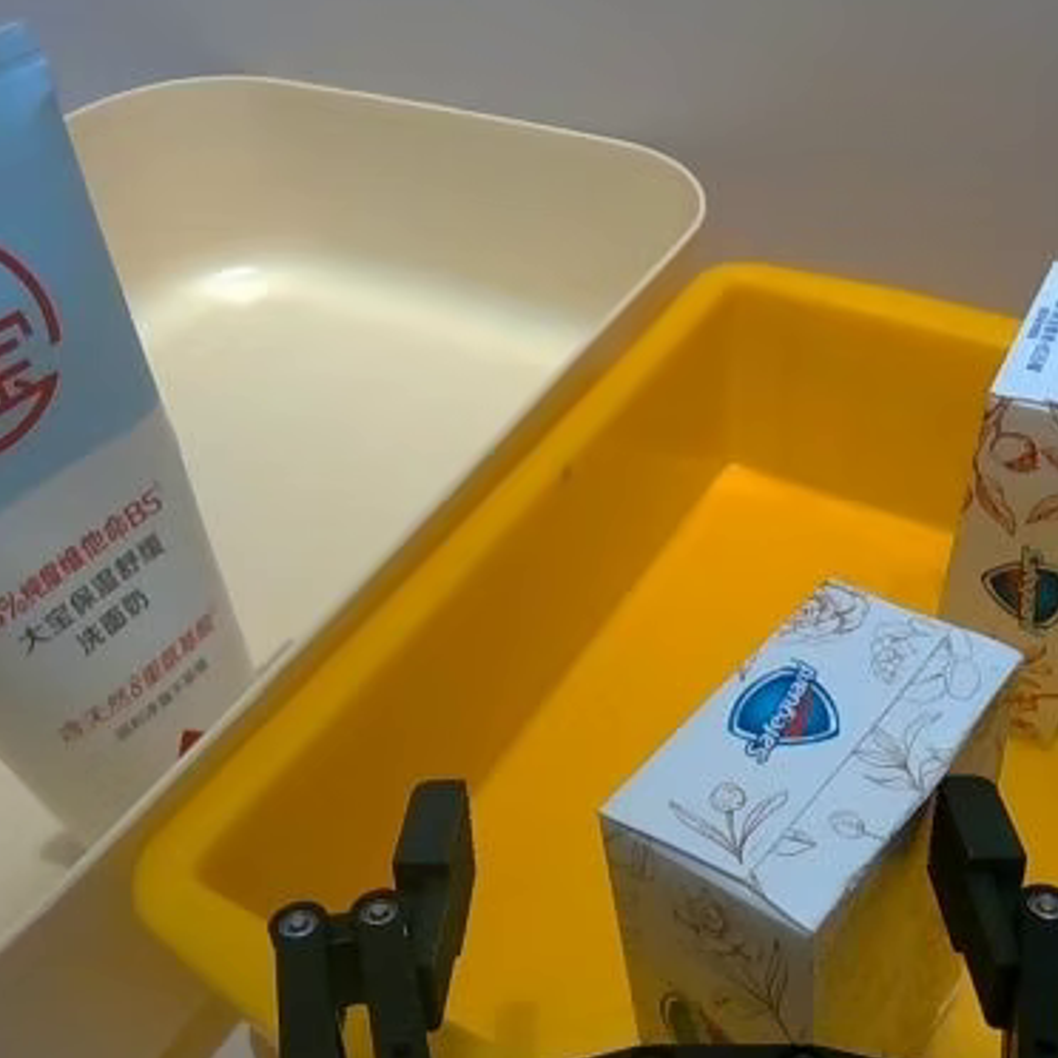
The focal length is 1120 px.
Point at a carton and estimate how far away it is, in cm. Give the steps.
Location: (766, 846)
Opposite edges: (622, 788), (924, 845)
Apparent span = sqrt((924 - 622)^2 + (845 - 788)^2) = 307 px
Real span ≈ 4.4 cm
Depth = focal length * real span / apparent span = 1120 * 4.4 / 307 = 16.1 cm
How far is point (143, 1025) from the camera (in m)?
0.22
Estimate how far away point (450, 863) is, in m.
0.15
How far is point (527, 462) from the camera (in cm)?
26.4
